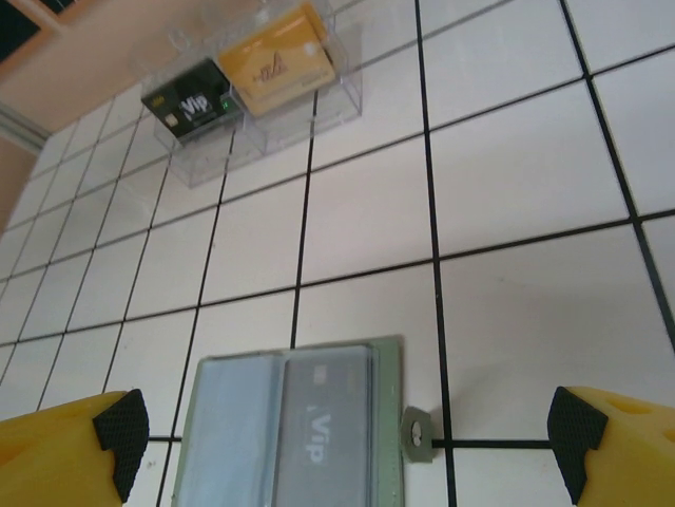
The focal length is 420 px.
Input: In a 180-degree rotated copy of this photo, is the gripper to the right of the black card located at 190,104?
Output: No.
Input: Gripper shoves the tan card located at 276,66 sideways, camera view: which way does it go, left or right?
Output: Left.
